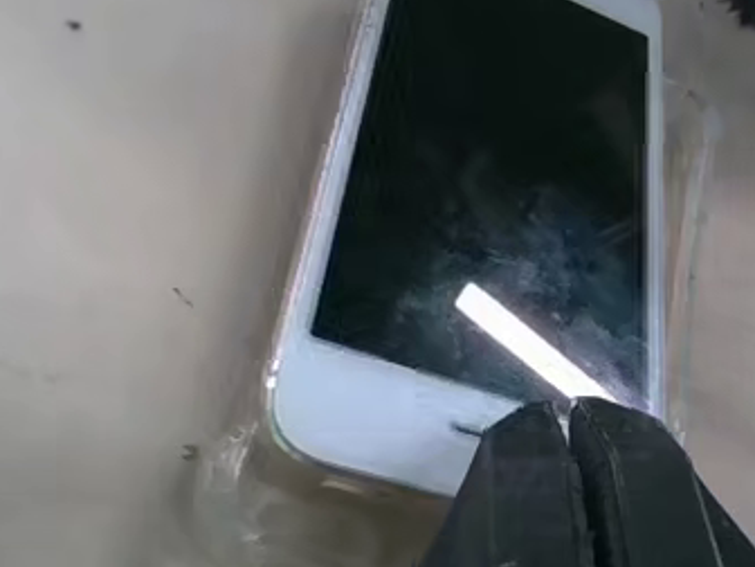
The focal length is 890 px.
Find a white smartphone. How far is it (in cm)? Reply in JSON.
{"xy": [479, 271], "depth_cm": 11.8}
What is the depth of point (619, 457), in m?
0.076
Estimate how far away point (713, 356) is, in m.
0.147
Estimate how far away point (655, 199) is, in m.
0.136
